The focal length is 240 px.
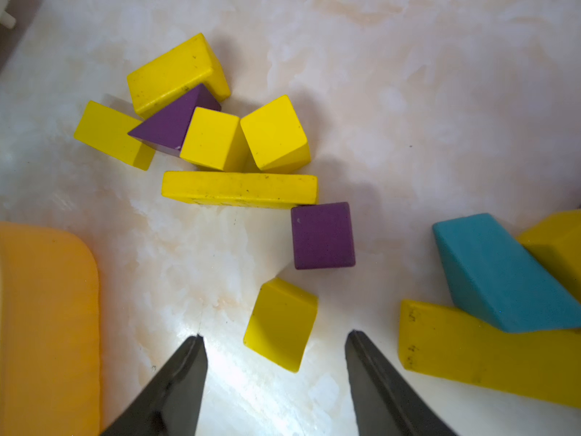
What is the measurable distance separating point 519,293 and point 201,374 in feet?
0.42

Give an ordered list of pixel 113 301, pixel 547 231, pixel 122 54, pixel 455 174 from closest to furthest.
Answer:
pixel 547 231
pixel 455 174
pixel 113 301
pixel 122 54

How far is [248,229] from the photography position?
0.517 ft

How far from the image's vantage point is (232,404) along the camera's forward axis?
14.9 cm

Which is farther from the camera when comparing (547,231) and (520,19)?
(520,19)

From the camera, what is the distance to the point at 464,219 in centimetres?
13.8

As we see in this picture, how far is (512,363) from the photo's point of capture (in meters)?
0.12

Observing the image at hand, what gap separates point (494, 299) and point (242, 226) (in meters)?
0.13

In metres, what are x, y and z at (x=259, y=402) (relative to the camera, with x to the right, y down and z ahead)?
(-0.019, 0.101, 0.147)

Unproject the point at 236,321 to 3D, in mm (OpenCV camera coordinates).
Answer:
(-35, 60, 153)

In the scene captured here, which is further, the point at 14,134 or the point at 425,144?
the point at 14,134

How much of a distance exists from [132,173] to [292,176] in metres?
0.13

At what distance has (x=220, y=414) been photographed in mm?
149

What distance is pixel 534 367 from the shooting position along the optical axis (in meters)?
0.12

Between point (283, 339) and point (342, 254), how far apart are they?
4.8 cm

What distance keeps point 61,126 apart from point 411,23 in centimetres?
27.4

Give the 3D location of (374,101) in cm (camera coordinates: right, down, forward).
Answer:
(5.2, -6.8, 15.3)

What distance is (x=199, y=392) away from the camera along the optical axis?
0.09m

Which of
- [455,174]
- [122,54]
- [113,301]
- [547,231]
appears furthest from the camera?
[122,54]

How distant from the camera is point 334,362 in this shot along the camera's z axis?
0.14m

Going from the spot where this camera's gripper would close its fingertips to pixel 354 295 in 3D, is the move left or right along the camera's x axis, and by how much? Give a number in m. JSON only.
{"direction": "right", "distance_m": 0.042}

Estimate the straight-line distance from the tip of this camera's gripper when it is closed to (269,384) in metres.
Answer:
0.07

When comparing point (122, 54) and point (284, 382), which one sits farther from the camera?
point (122, 54)

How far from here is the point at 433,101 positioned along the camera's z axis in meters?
0.15

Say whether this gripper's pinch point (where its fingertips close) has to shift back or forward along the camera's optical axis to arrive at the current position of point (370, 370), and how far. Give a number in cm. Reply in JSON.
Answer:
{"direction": "back", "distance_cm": 2.1}

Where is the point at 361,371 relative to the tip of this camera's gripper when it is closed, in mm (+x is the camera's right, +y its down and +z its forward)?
(28, -2, -16)

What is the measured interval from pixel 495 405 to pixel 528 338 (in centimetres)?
3.9
